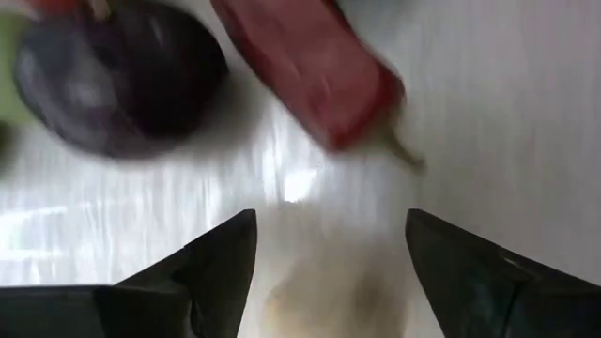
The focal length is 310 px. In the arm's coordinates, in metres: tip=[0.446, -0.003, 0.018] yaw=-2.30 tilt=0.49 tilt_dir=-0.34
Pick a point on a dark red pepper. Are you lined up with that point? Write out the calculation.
Dark red pepper: at (315, 69)
Spot straight below the gripper: (337, 220)
Gap right in the image ~ -0.004 m
Gap up in the image ~ 0.050 m
Image right, in the arm's axes = (cos(yaw), sin(yaw)) = (cos(-2.30), sin(-2.30)) = (-0.666, -0.746)
Image up, in the arm's axes = (-sin(yaw), cos(yaw)) = (0.746, -0.666)
Move = gap right * image right + gap up * image up = -0.004 * (-0.666, -0.746) + 0.050 * (0.746, -0.666) = (0.040, -0.030) m
Target = tip + move = (0.446, -0.003) + (0.040, -0.030) = (0.486, -0.033) m
Distance to move = sqrt(0.040**2 + (-0.030)**2) = 0.050 m
Lined up (within 0.02 m)? 0.050 >= 0.02, so no
